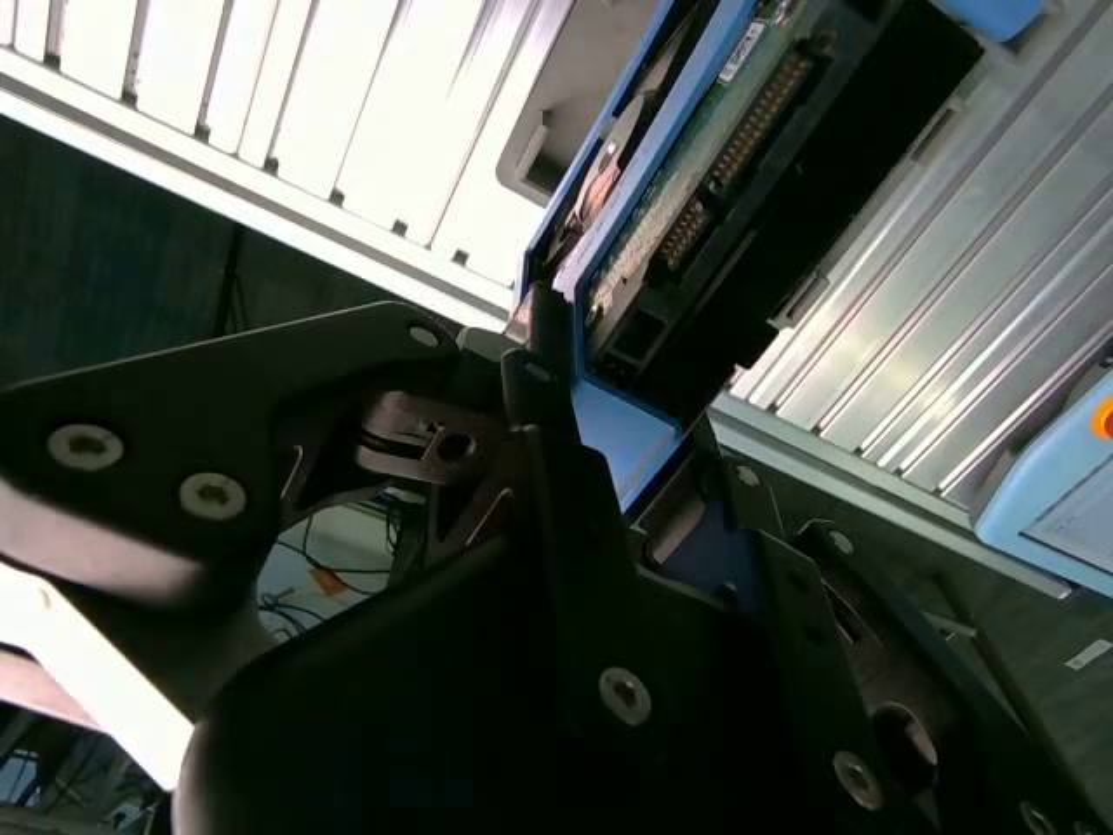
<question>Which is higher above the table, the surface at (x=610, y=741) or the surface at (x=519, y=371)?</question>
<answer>The surface at (x=610, y=741) is higher.</answer>
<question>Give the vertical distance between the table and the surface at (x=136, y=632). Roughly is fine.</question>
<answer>It's 14 inches up.</answer>
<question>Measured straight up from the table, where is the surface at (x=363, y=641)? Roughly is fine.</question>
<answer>It's 14 inches up.</answer>
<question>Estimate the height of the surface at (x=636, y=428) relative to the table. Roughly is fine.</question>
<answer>Its height is 12 inches.</answer>
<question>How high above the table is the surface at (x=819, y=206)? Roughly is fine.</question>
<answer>Its height is 11 inches.</answer>
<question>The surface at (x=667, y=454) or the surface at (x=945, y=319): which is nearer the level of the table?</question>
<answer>The surface at (x=945, y=319) is lower.</answer>
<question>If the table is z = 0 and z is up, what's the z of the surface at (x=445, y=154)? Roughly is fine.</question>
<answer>Its height is 0 inches.</answer>
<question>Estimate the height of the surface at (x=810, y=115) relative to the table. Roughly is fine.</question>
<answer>Its height is 11 inches.</answer>
